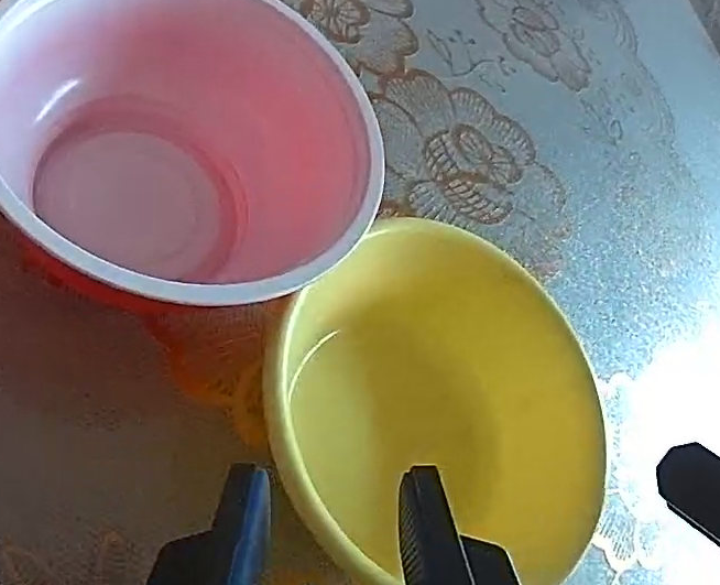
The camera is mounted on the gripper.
Looking at this photo, what's the depth of the spot at (609, 516)? -> 236 mm
How far does the camera sit from the spot at (715, 371)? -> 321 mm
The spot at (715, 371) to the spot at (349, 422), how far? -> 229 mm
